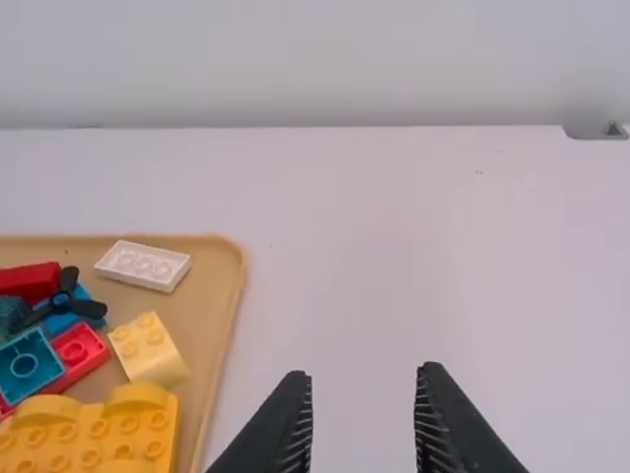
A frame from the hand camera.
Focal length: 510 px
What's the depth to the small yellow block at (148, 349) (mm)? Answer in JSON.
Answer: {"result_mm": 329}
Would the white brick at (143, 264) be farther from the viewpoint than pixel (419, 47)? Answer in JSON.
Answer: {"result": false}
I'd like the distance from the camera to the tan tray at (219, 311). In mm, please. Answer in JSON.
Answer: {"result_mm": 372}
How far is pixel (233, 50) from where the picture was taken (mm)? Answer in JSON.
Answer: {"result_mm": 535}
